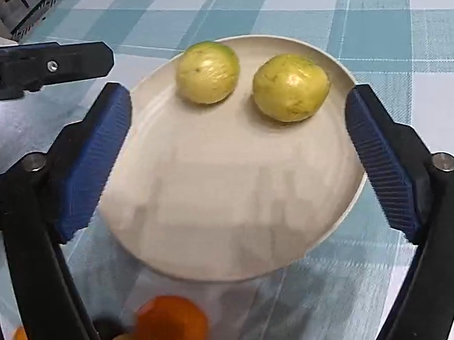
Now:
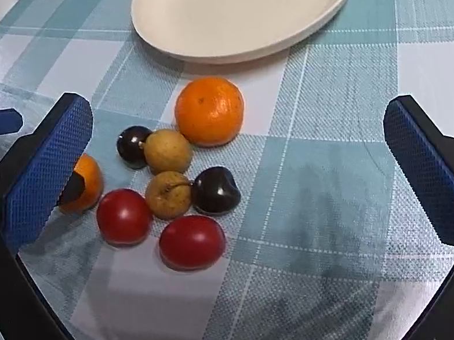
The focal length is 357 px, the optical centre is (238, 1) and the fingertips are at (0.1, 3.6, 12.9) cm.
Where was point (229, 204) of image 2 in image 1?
out of view
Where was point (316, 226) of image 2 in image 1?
out of view
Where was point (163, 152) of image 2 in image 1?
out of view
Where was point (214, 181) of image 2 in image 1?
out of view
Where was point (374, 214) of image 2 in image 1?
out of view
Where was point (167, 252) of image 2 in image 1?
out of view
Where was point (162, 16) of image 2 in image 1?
[128, 177]
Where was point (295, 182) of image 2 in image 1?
out of view
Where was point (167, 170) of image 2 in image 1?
out of view
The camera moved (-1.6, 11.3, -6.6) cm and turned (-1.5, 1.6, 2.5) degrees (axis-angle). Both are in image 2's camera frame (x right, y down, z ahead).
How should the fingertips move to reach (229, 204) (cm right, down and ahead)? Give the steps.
Same point in image 1: out of view, so can't triangulate
Estimated depth ≈ 15.5 cm
Right of the camera ≈ -0.4 cm
Down from the camera ≈ 10.0 cm
From the fingertips = (right, down, depth) − fingertips = (-0.4, 10.0, 15.5) − (0.1, 3.6, 12.9) = (-0.5, 6.4, 2.6) cm
Between the fingers? no
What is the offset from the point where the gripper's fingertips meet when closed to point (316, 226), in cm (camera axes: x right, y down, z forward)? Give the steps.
Same point in image 1: out of view, so can't triangulate
Estimated depth ≈ 14.5 cm
Right of the camera ≈ 3.8 cm
Down from the camera ≈ 10.9 cm
From the fingertips = (right, down, depth) − fingertips = (3.8, 10.9, 14.5) − (0.1, 3.6, 12.9) = (3.7, 7.3, 1.6) cm
Between the fingers? no
